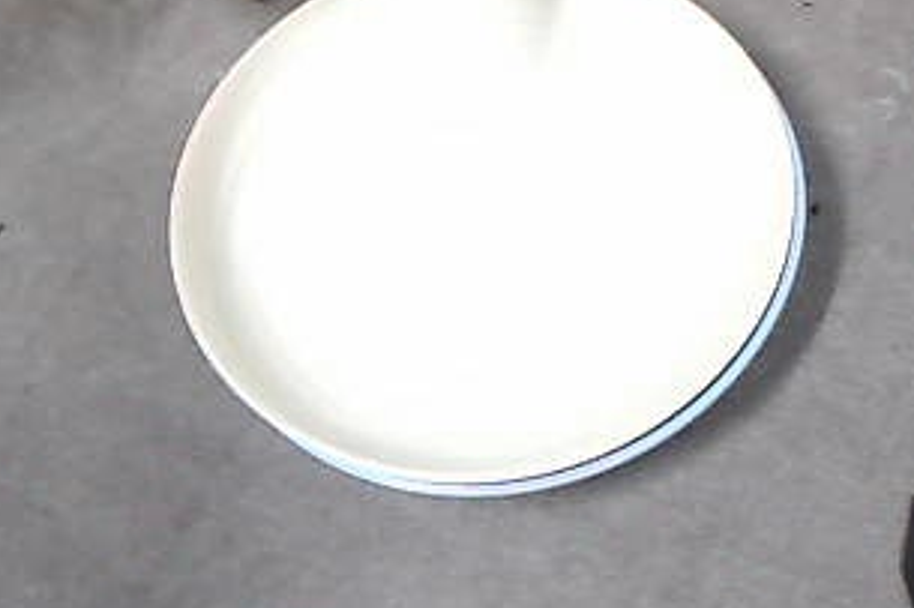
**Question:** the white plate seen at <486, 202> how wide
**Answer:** 7.8 inches

